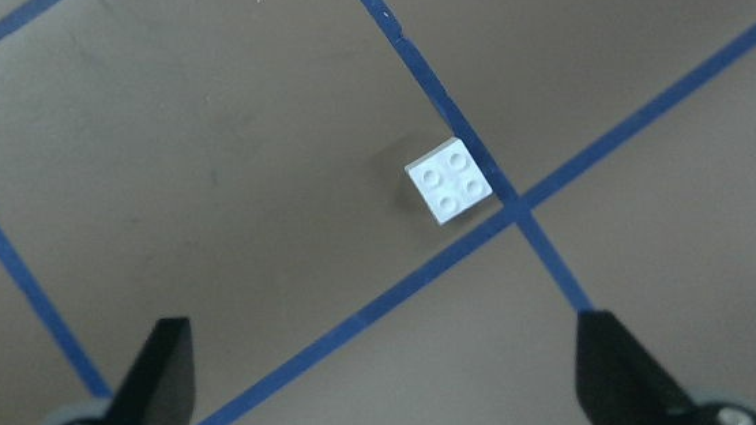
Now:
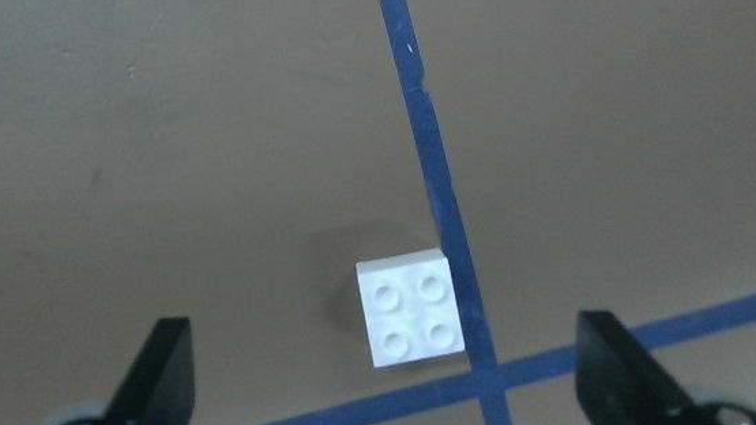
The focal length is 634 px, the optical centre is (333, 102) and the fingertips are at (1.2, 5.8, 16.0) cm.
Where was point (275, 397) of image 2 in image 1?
[384, 271]
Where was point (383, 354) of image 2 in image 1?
[442, 212]
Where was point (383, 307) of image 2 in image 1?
[431, 184]
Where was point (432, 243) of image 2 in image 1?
[447, 134]
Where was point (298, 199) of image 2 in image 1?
[350, 140]
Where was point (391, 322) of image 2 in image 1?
[440, 191]
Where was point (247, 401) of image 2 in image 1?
[367, 281]
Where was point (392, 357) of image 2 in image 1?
[449, 212]
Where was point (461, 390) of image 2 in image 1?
[502, 221]
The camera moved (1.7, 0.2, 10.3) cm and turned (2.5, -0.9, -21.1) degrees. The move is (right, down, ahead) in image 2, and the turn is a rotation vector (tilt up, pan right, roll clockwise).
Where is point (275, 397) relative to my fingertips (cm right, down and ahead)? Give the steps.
Same point in image 1: (384, 271)
Lens distortion: small
With the camera's turn undone = (384, 271) rotated by (-2.5, 0.9, 21.1) degrees = (324, 310)
Disparity in y = 310 − 397 = -87 px
Pixels from centre = 310 − 102 = 208 px
Depth = (focal length × move down − pixels from centre × move ahead) ÷ disparity = (634 × 0.2 − 208 × 10.3) ÷ (-87) = (126.8 − 2142.4) ÷ (-87) = -2015.6 ÷ (-87) = 23.2 cm
Right of the camera = (x − centre x) × depth ÷ focal length = (275 − 333) × 23.2 ÷ 634 = -2.1 cm
Down from the camera = (y − centre y) × depth ÷ focal length = (397 − 102) × 23.2 ÷ 634 = 10.8 cm
Offset = (right, down, depth) − fingertips = (-2.1, 10.8, 23.2) − (1.2, 5.8, 16.0) = (-3.3, 5.0, 7.2) cm
Between the fingers? no
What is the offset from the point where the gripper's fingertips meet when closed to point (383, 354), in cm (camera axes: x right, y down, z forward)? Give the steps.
Same point in image 1: (442, 212)
Lens distortion: small
With the camera's turn undone = (442, 212) rotated by (-2.5, 0.9, 21.1) degrees = (401, 275)
Disparity in y = 275 − 354 = -79 px
Pixels from centre = 275 − 102 = 173 px
Depth = (focal length × move down − pixels from centre × move ahead) ÷ disparity = (634 × 0.2 − 173 × 10.3) ÷ (-79) = (126.8 − 1781.9) ÷ (-79) = -1655.1 ÷ (-79) = 21.0 cm
Right of the camera = (x − centre x) × depth ÷ focal length = (383 − 333) × 21.0 ÷ 634 = 1.7 cm
Down from the camera = (y − centre y) × depth ÷ focal length = (354 − 102) × 21.0 ÷ 634 = 8.3 cm
Offset = (right, down, depth) − fingertips = (1.7, 8.3, 21.0) − (1.2, 5.8, 16.0) = (0.5, 2.5, 5.0) cm
Between the fingers? no
